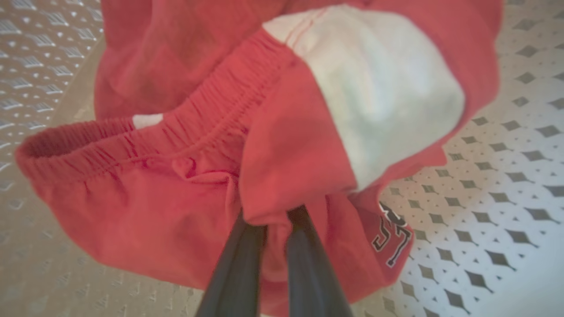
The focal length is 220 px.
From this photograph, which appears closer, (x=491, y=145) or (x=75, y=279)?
(x=491, y=145)

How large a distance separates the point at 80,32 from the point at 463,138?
207 millimetres

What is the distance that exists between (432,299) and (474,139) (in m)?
0.086

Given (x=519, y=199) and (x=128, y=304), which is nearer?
(x=519, y=199)

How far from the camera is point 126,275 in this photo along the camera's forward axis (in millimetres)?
155

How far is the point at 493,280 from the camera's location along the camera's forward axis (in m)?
0.087

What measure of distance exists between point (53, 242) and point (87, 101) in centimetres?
9.2

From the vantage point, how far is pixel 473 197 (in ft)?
0.362

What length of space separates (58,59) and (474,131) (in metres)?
0.216

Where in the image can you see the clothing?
(176,197)

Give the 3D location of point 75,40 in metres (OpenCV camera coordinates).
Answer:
(-0.098, -0.054, 0.098)

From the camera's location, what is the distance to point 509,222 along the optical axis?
94mm

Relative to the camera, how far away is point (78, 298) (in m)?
0.125

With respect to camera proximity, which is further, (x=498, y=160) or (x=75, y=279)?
(x=75, y=279)

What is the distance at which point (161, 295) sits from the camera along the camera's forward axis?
161 mm

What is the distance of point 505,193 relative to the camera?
10.0 cm

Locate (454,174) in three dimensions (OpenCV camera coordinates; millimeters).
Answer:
(100, 12, 122)

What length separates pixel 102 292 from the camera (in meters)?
0.138
